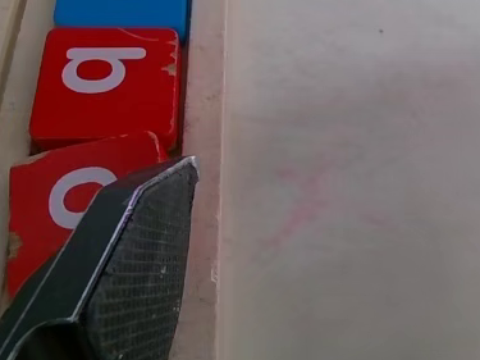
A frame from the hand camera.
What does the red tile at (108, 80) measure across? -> 3.1 centimeters
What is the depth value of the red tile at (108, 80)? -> 11.6 centimeters
